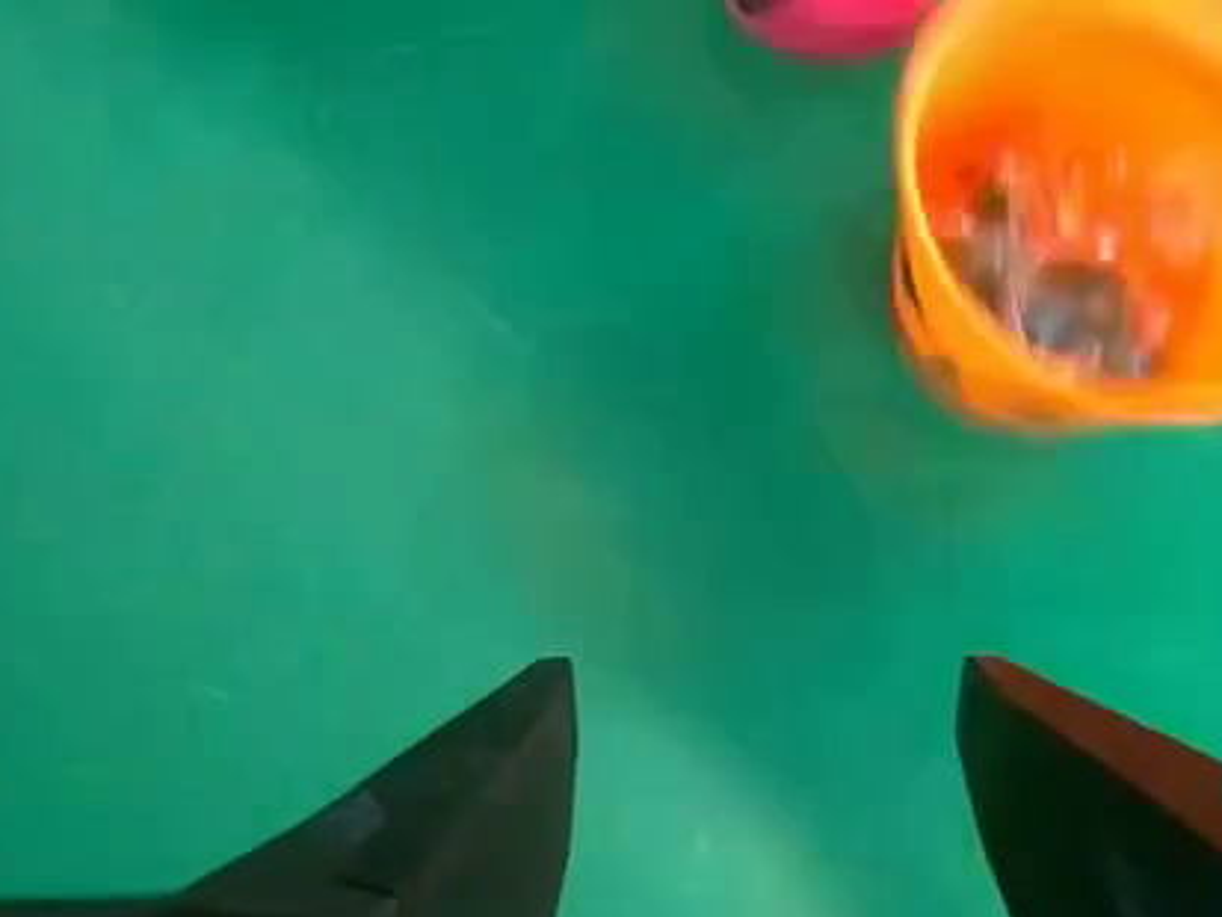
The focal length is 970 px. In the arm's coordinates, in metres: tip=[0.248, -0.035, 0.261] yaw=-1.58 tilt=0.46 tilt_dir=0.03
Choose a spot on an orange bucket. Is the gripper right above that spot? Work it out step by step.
Orange bucket: pixel (1152, 193)
Going straight down, the gripper lands at: (734, 653)
Error right in the picture ≈ 0.144 m
Error up in the picture ≈ 0.161 m
Picture right, in the arm's axes = (cos(yaw), sin(yaw)) = (cos(-1.58), sin(-1.58)) = (-0.009, -1.000)
Picture up, in the arm's axes = (-sin(yaw), cos(yaw)) = (1.000, -0.009)
Move = error right × picture right + error up × picture up = 0.144 × (-0.009, -1.000) + 0.161 × (1.000, -0.009) = (0.160, -0.145) m
New position = tip + move = (0.248, -0.035) + (0.160, -0.145) = (0.408, -0.180) m
Length of the move = √(0.160² + (-0.145)²) = 0.216 m
Lined up (within 0.02 m)? 0.216 ≥ 0.02, so no
